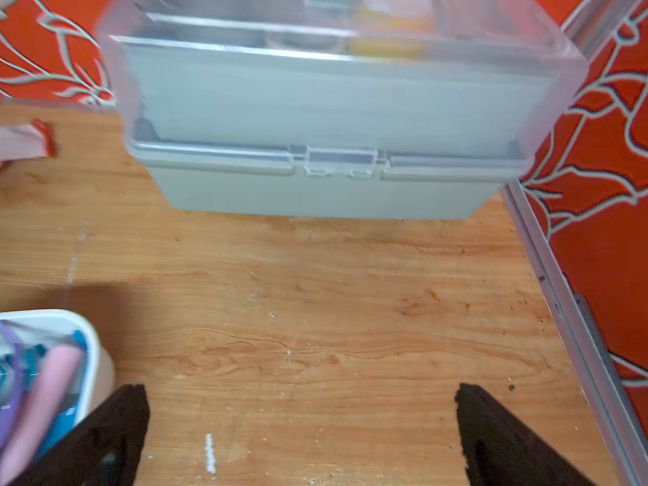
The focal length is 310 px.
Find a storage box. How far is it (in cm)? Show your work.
Pixel: (349, 87)
Endpoints: (111, 79), (573, 93)
Span in pixels = √((573 − 111)² + (93 − 79)²) = 462 px
Physical span ≈ 41.3 cm
Depth = focal length × physical span / span in pixels = 310 × 41.3 / 462 = 27.7 cm
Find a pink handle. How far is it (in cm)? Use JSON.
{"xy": [60, 362], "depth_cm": 26.3}
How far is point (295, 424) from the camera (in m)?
0.29
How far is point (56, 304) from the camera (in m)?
0.33
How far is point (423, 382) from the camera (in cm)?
32.0
